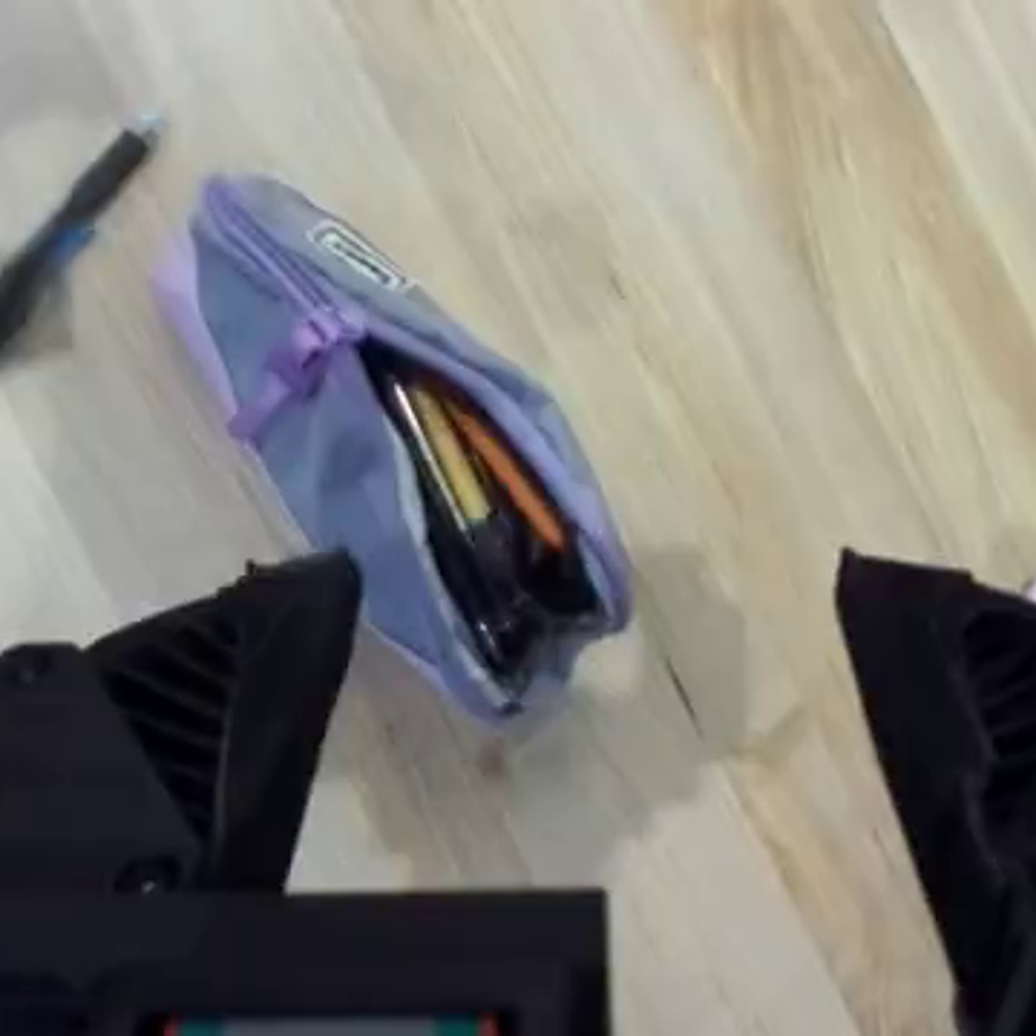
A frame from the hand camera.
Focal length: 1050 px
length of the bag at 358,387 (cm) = 21.1
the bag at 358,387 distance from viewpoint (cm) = 32.3
